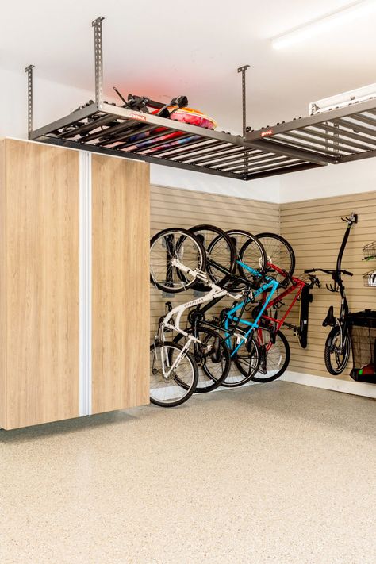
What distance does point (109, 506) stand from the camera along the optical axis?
3.00 metres

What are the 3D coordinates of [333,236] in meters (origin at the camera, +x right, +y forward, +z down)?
(1.84, 6.46, -0.57)

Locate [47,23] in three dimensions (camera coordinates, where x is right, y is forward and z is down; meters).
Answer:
(-1.05, 3.79, -1.92)

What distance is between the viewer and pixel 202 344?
5.62 m

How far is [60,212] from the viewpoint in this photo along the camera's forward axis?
4.27 meters

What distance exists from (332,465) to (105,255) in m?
2.51

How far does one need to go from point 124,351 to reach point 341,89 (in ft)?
11.1

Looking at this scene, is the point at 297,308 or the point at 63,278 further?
the point at 297,308

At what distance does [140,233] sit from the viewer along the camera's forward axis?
4742 millimetres

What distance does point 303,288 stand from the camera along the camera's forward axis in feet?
21.3

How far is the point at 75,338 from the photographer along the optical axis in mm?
4371

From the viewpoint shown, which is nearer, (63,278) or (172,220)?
(63,278)

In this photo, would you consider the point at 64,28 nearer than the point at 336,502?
No

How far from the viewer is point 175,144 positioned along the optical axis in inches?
185

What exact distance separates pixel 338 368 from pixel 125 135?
370 cm

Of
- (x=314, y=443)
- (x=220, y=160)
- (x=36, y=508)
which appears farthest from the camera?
(x=220, y=160)

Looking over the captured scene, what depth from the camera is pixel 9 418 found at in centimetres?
400

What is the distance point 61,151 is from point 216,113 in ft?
7.59

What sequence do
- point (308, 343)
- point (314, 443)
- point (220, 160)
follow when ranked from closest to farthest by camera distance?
point (314, 443) → point (220, 160) → point (308, 343)

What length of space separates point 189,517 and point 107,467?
96cm

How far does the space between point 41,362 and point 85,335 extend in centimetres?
44

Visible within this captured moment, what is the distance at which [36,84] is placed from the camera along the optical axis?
4.81m

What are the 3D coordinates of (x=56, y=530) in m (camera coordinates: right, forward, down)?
(-0.70, 2.71, 1.32)
